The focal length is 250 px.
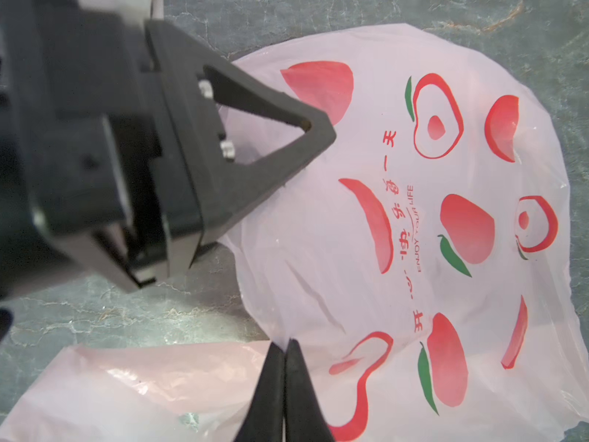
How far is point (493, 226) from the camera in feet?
0.805

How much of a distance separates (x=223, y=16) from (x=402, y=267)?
33.7cm

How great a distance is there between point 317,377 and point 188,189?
167 mm

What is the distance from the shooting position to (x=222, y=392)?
0.195 meters

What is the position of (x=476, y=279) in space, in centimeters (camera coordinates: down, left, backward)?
(4.9, -16.5, -23.6)

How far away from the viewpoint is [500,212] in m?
0.251

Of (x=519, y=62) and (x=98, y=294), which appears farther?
(x=519, y=62)

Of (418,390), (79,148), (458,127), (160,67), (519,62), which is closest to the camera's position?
(79,148)

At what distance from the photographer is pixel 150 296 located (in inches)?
9.81

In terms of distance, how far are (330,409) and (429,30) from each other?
0.401 m

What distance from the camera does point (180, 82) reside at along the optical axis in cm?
7.8

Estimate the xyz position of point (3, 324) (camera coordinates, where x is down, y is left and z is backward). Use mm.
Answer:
(27, 83, -67)

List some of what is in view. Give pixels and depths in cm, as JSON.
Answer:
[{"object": "plastic bag", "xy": [442, 229], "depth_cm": 23.6}]

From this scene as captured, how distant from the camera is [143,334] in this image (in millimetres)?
244

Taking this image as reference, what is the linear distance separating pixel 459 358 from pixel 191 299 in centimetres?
25.1

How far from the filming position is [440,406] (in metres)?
0.211

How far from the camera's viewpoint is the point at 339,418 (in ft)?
0.578

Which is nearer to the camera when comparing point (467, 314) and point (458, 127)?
point (467, 314)
